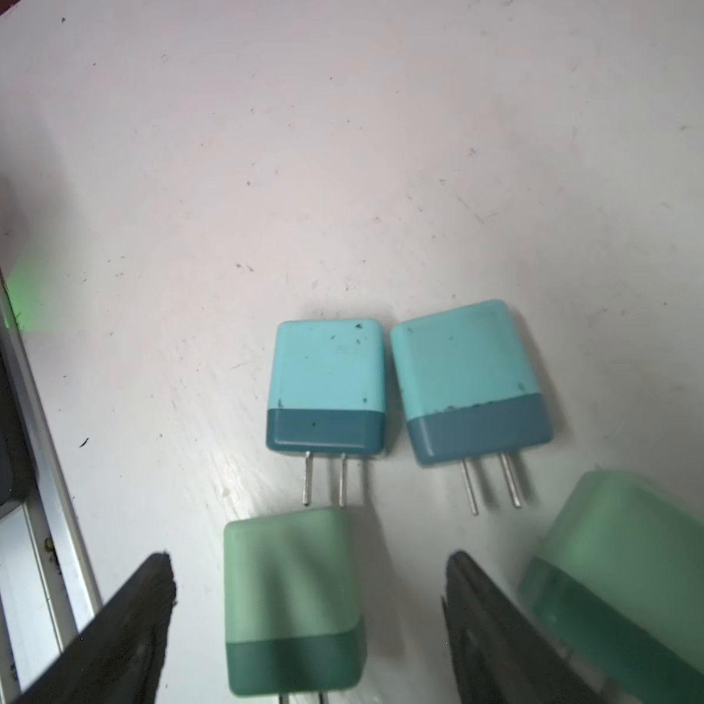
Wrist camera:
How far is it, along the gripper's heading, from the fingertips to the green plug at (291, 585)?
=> 0.6 inches
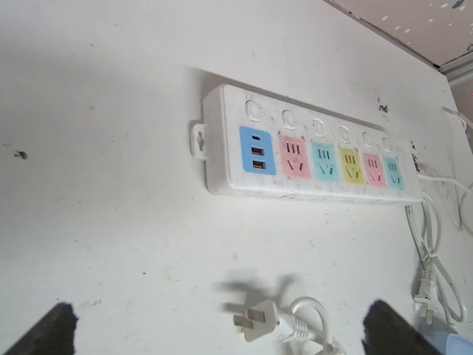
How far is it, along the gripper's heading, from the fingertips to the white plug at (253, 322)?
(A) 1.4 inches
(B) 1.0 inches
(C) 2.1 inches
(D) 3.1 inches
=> D
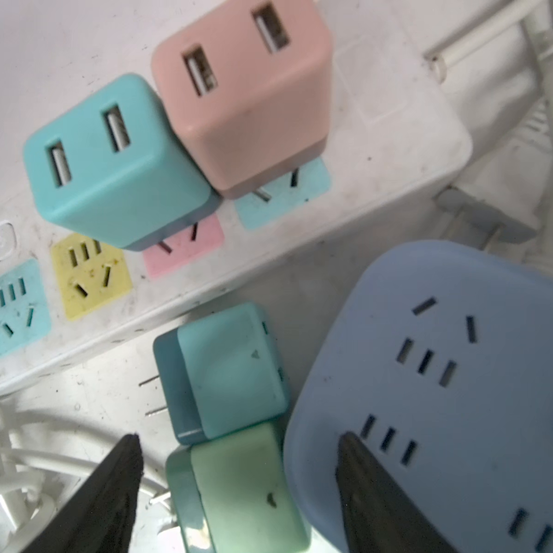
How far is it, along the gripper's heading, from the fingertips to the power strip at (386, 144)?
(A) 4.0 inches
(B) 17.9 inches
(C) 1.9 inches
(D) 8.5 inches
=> C
